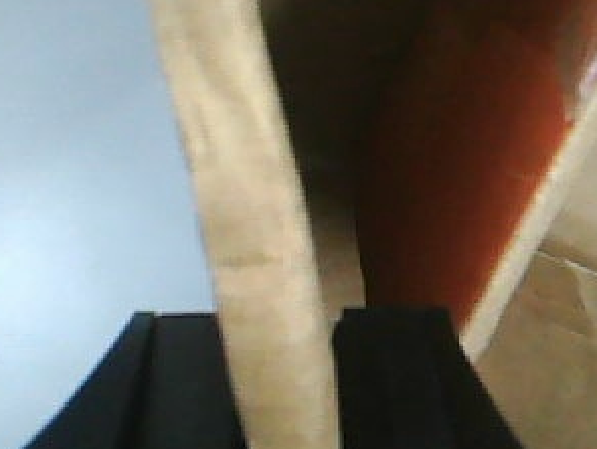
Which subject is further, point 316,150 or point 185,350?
point 316,150

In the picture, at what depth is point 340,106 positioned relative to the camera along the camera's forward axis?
11.69 inches

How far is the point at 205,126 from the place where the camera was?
7.8 cm

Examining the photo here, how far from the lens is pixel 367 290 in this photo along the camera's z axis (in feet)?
0.789

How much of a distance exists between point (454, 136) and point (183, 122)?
5.04 inches

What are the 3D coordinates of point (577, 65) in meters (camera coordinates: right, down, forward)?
(0.043, -0.024, 0.152)

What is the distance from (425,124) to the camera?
22.8 cm

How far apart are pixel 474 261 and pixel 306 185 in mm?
127

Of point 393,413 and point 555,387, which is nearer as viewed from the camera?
point 393,413

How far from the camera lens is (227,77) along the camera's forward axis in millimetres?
77

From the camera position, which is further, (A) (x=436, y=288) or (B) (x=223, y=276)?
(A) (x=436, y=288)

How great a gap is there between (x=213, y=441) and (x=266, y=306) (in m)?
0.017

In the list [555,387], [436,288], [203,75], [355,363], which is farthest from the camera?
[555,387]

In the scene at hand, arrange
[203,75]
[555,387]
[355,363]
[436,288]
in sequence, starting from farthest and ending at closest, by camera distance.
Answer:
[555,387] → [436,288] → [355,363] → [203,75]

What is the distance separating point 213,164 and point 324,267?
189 millimetres

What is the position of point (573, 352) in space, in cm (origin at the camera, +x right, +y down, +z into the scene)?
(7.2, 3.3, 27.2)

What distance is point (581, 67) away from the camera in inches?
5.94

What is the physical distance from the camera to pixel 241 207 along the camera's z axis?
3.14 inches

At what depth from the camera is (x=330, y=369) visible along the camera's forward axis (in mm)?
83

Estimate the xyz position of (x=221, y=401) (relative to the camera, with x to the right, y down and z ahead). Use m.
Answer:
(-0.007, 0.016, 0.095)

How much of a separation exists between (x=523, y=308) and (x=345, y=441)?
0.196m

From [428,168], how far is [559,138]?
5.9cm

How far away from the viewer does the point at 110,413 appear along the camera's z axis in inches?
3.54
